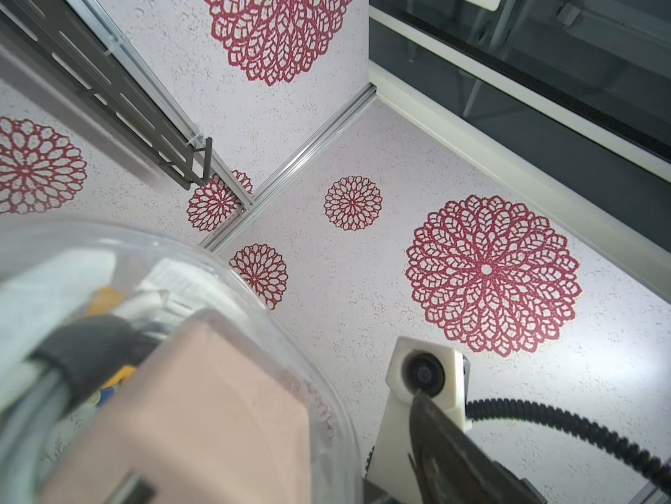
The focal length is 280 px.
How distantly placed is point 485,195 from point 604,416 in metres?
0.52

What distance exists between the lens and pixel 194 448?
0.208ft

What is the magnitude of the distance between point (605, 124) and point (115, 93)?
6.893ft

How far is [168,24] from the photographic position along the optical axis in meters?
0.42

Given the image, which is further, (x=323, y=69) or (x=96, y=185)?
(x=323, y=69)

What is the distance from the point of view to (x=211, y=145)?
1.853 ft

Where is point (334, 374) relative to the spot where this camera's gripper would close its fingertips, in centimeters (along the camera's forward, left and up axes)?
(64.5, 0.0, -25.0)

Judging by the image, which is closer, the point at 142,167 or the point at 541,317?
the point at 142,167

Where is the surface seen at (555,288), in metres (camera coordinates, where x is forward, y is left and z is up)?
(0.732, -0.523, -0.082)

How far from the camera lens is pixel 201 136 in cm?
56.0

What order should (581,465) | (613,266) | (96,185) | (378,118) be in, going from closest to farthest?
(96,185) → (581,465) → (613,266) → (378,118)

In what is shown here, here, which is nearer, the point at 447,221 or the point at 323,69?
the point at 323,69

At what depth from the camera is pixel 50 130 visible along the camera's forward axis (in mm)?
398

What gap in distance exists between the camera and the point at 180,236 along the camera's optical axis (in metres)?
0.75

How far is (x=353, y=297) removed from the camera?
786mm

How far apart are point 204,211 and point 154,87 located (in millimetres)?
352

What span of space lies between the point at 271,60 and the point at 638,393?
1028 mm

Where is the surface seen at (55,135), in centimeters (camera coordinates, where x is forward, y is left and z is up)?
(40.6, 44.9, 17.5)

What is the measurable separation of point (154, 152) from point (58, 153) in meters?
0.16

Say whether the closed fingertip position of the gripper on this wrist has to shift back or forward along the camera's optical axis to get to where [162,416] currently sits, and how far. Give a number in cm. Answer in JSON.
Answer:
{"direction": "back", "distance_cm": 3.3}

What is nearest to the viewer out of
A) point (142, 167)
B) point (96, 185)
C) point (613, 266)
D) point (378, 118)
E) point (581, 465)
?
point (96, 185)

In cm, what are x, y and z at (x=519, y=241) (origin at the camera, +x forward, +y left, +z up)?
(77.1, -46.6, 2.6)

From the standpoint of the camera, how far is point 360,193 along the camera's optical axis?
860 millimetres

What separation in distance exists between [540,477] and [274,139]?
95.9 centimetres

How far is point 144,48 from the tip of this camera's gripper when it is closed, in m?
0.56

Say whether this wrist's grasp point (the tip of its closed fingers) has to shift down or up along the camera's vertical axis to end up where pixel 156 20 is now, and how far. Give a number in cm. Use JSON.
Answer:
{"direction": "up", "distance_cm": 38.6}

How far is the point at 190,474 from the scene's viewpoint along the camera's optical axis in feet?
0.20
